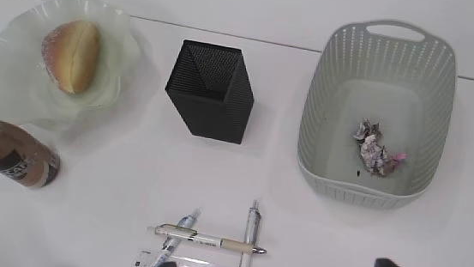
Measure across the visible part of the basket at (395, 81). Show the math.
True size ≈ 16.0 cm
Opposite edges: (307, 97), (448, 129)
Size in the image = √((448 - 307)² + (129 - 97)²) = 145 px
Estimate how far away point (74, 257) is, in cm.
53.2
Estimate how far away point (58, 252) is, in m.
0.537
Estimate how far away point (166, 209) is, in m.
0.543
